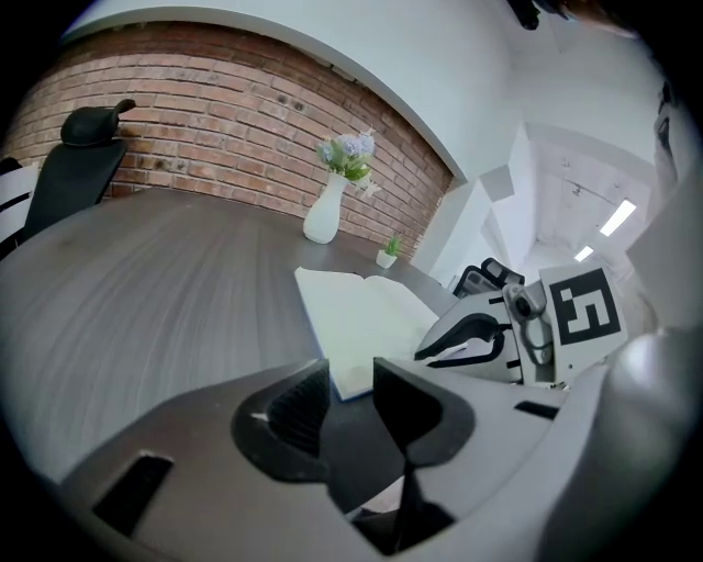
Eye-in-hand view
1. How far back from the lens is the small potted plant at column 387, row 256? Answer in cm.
Somewhere near 53.4 centimeters.
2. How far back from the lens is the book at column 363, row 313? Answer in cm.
Somewhere near 24.9 centimeters.
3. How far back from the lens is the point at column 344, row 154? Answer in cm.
Somewhere near 34.9 centimeters.
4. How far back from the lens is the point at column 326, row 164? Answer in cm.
Somewhere near 41.1 centimeters.
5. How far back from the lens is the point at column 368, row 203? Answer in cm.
Somewhere near 85.8 centimeters.
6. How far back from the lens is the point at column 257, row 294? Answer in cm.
Somewhere near 19.0 centimeters.
